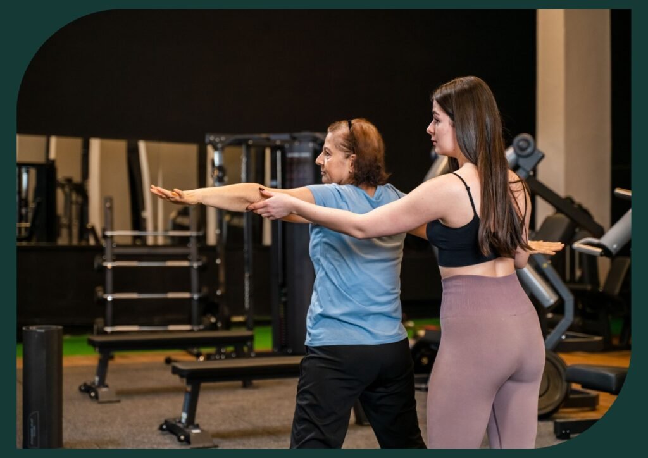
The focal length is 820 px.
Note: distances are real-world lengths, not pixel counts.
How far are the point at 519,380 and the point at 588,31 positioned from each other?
6856mm

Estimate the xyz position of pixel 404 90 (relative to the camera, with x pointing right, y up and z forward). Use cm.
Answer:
(98, 169, 998)

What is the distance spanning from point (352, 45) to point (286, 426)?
626 cm

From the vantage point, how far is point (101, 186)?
8922mm

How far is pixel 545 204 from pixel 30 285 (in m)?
5.43

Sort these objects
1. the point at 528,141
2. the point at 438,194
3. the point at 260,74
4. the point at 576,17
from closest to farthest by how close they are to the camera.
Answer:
the point at 438,194 → the point at 528,141 → the point at 576,17 → the point at 260,74

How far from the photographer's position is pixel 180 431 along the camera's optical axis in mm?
4176

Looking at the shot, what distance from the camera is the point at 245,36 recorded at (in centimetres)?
938

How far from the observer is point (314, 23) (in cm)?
963

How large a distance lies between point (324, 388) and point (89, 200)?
23.4 feet

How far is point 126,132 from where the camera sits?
8.84 metres

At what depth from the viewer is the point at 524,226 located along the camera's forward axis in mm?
2037

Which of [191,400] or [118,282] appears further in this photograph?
[118,282]

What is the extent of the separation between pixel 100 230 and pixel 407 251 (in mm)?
3769

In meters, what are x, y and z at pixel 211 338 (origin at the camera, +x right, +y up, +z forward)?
(-0.74, -0.73, 5.41)

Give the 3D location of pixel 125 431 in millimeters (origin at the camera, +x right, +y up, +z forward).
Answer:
(-1059, -1079, 4355)

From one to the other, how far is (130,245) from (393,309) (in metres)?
6.88

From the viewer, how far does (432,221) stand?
198cm

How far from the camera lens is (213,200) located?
2.26 m

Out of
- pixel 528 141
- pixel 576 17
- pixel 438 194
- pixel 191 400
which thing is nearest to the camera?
pixel 438 194

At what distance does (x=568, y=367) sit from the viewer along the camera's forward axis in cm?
410

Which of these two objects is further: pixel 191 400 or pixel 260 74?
pixel 260 74

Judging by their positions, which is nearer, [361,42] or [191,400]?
[191,400]
